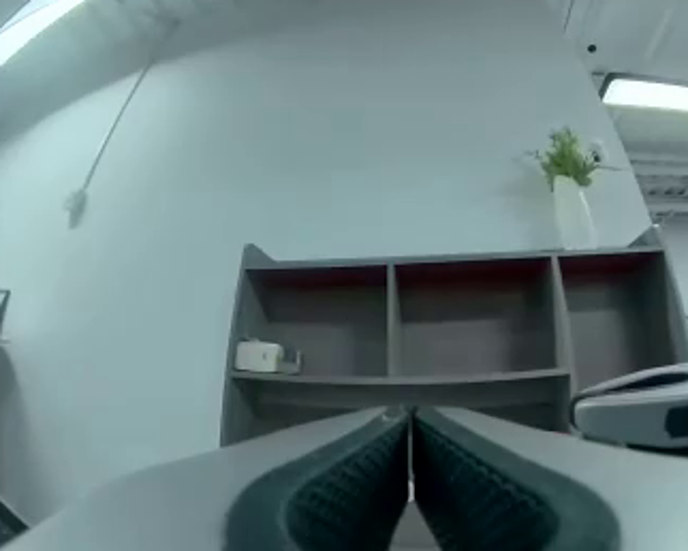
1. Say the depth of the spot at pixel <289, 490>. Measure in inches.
About 2.5 in from the camera.
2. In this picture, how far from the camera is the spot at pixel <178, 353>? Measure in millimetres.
It's about 825 mm away.
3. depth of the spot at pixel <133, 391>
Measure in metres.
0.831 m from the camera.
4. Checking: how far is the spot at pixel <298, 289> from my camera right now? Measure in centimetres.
Looks like 76.5 cm.
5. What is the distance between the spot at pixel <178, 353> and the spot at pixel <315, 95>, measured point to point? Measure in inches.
About 35.6 in, straight-line.
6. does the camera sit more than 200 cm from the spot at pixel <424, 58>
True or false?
false
